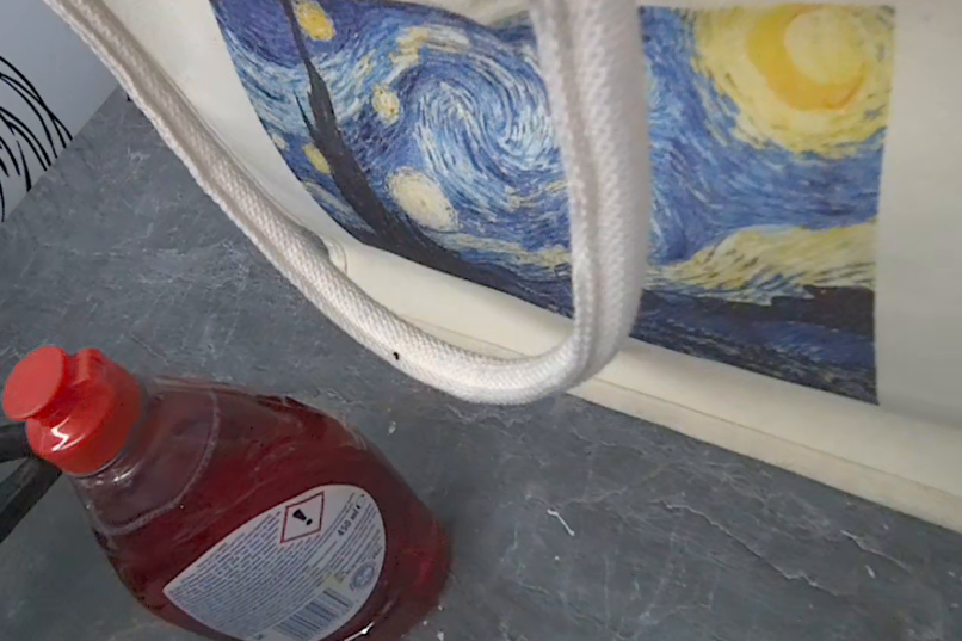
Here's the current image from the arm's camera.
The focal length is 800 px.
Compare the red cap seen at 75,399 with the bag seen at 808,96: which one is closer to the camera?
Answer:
Going with the bag.
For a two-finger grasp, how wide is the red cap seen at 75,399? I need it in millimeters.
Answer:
Roughly 35 millimeters.
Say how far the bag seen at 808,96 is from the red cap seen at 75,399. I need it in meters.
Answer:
Estimated: 0.192 meters.
